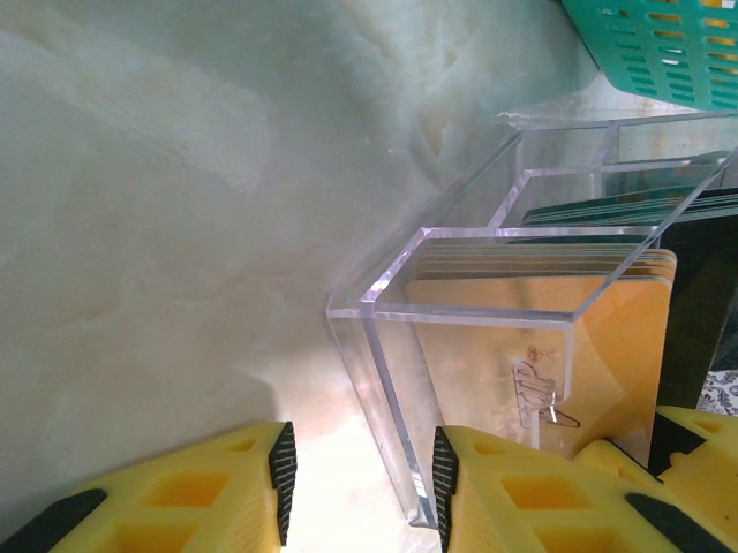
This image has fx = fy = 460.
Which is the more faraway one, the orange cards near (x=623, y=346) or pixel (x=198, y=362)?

The orange cards near (x=623, y=346).

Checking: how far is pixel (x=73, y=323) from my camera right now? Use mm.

62 mm.

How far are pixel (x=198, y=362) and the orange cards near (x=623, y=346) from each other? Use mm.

90 mm.

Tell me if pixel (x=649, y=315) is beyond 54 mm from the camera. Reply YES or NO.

YES.

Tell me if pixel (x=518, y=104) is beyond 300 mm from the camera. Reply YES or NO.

NO.

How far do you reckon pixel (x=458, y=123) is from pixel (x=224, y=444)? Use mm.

97 mm.

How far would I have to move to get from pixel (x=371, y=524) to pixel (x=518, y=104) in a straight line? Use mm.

141 mm.

